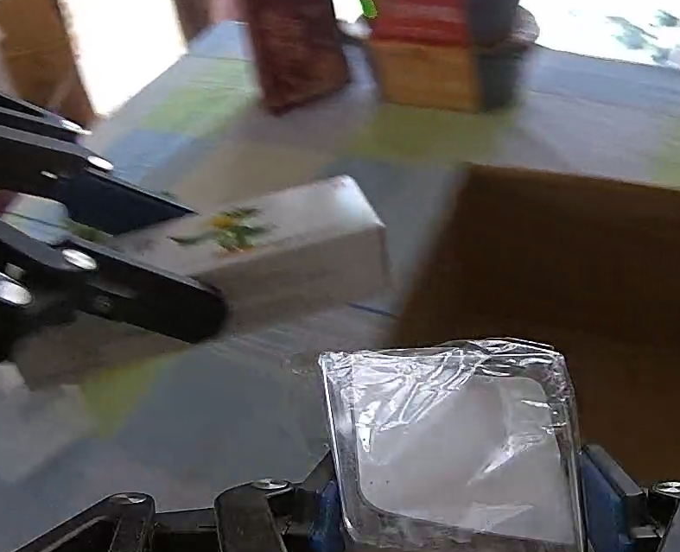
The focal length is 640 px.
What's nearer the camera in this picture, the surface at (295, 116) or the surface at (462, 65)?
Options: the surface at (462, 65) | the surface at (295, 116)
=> the surface at (462, 65)
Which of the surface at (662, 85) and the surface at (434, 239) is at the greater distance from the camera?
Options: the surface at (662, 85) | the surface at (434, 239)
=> the surface at (662, 85)
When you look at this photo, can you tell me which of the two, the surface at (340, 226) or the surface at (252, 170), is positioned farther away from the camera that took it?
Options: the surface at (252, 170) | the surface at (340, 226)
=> the surface at (252, 170)
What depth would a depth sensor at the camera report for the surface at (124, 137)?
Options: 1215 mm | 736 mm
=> 736 mm
